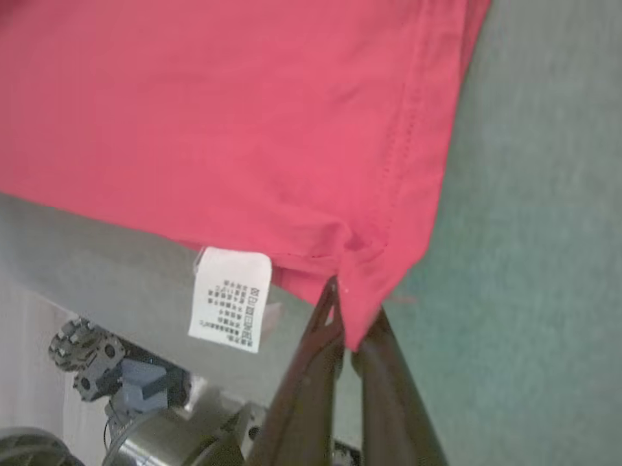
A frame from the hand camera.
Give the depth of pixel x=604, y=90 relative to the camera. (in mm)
The depth is 117 mm.

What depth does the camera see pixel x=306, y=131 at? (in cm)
About 16.2 cm.

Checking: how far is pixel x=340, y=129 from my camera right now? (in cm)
15.4 cm.

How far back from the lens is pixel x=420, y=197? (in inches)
The depth is 5.2 in.

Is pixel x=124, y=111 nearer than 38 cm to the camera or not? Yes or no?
Yes

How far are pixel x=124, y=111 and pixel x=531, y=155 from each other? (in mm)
Close to 218 mm.

